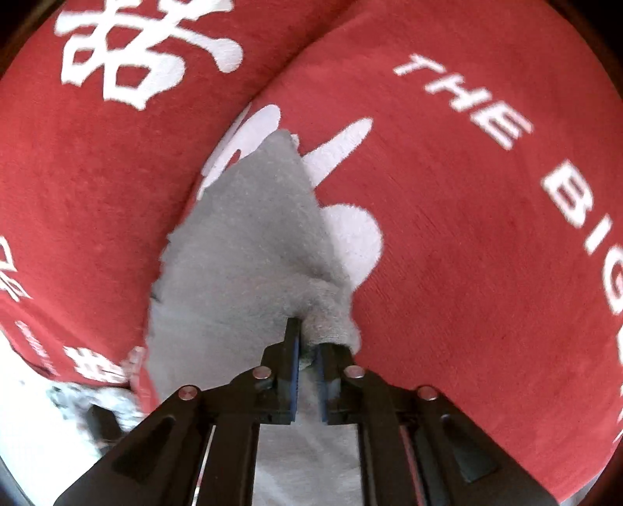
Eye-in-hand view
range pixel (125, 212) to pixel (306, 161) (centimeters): 19
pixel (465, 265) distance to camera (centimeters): 8
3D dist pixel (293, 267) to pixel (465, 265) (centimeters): 9
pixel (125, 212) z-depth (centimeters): 19
